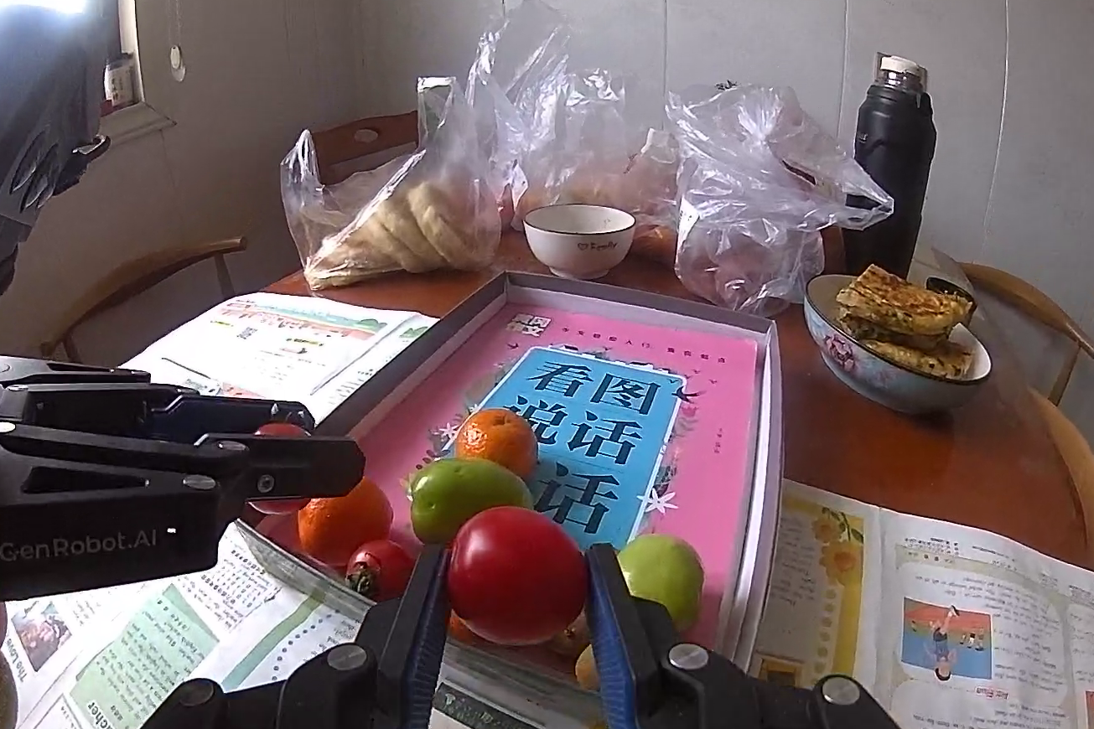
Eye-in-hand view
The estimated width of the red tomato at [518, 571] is 3.0 cm.
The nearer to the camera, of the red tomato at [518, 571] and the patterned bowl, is the red tomato.
